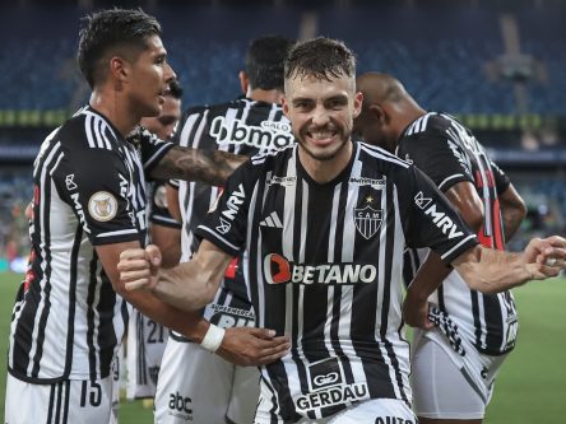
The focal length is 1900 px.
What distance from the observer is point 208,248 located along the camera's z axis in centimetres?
638

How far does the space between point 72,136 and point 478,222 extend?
1.77m

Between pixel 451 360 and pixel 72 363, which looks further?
pixel 451 360

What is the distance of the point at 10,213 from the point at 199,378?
63737 mm

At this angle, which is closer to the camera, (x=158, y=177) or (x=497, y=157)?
(x=158, y=177)

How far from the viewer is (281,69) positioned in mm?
9345

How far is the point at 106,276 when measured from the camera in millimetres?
6486

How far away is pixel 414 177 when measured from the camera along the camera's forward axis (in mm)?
6525

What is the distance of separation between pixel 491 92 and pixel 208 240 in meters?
72.6

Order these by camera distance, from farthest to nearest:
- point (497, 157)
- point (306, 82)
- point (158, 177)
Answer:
point (497, 157) → point (158, 177) → point (306, 82)

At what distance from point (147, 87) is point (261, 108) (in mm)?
2355

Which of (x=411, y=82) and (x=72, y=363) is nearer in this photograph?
(x=72, y=363)

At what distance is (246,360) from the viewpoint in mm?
6417

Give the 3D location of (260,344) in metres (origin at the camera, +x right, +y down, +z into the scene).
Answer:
(-0.07, 0.44, 6.35)

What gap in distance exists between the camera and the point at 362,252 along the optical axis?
6.39 meters

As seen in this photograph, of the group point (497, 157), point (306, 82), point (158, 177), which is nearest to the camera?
point (306, 82)

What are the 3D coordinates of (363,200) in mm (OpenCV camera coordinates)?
(274, -39, 6422)

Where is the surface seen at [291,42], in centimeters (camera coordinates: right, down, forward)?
(4, -86, 963)

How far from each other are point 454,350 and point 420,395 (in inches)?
9.4

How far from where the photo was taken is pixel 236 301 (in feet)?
28.7

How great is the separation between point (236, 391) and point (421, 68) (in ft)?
233

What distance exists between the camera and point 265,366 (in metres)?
6.48

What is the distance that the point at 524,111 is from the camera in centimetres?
7780
